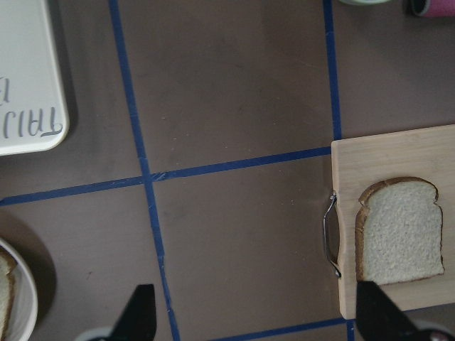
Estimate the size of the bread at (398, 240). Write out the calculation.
Physical size ≈ 13.4 cm
Edge pixels: (397, 178), (399, 281)
Apparent size = √((399 − 397)² + (281 − 178)²) = 103 px
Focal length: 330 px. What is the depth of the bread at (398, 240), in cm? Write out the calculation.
Depth = focal length × physical size ÷ apparent size = 330 × 13.4 ÷ 103 = 42.9 cm
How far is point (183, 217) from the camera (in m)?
0.41
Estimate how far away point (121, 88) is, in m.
0.38
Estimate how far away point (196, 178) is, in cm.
40.1
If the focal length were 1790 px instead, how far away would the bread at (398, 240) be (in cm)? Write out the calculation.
Depth = focal length × physical size ÷ apparent size = 1790 × 13.4 ÷ 103 = 232.9 cm
